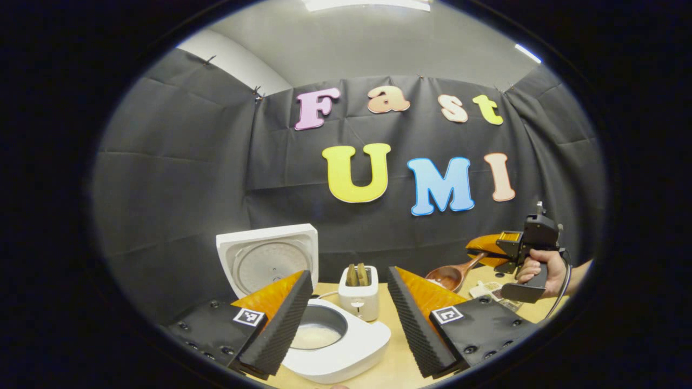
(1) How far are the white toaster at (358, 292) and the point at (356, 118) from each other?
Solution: roughly 97.4 centimeters
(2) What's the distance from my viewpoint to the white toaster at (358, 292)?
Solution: It's 48.7 centimeters away.
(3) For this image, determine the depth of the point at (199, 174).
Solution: 62.6 centimeters or so.
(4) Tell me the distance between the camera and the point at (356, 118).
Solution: I'd estimate 90.7 centimeters.
